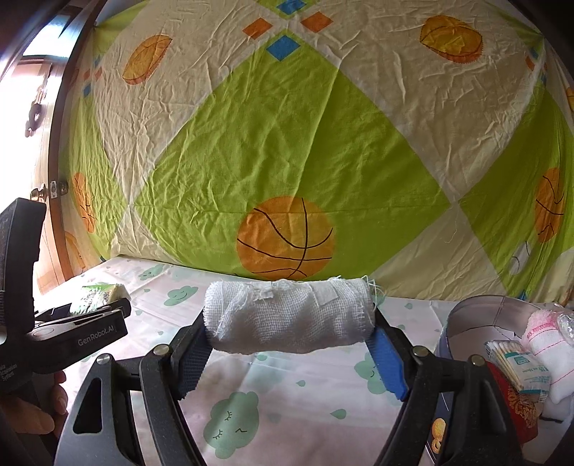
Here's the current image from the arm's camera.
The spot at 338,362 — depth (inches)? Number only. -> 8.4
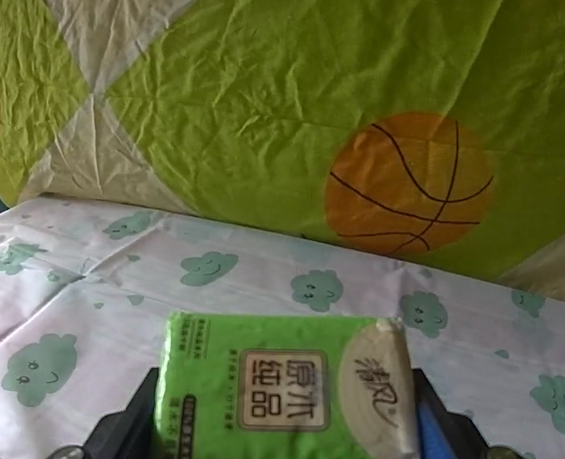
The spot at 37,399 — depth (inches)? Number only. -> 7.3
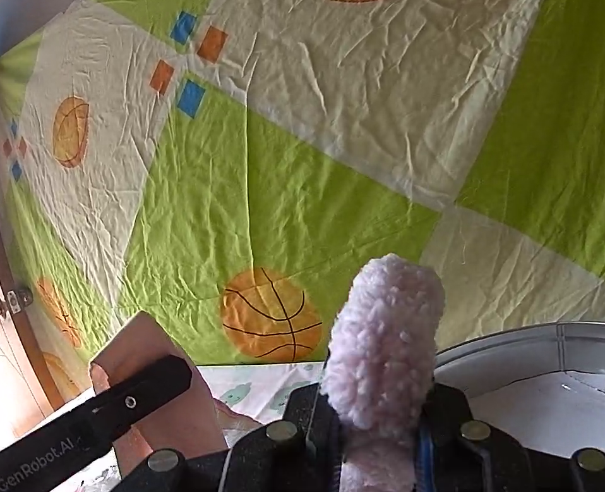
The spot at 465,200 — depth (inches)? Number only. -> 14.4
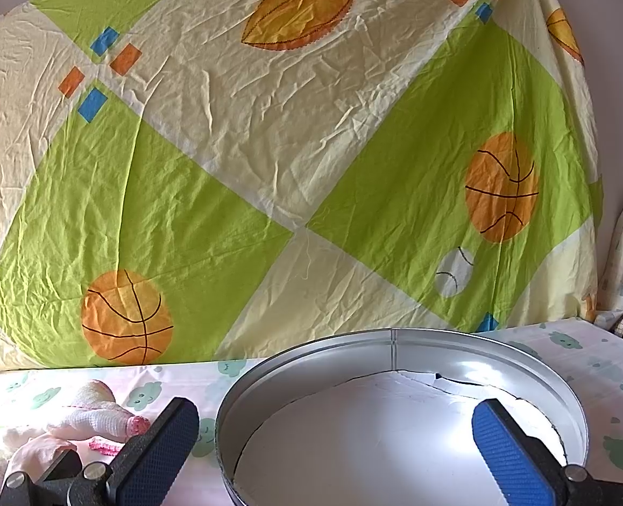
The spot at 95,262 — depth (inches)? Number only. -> 14.5
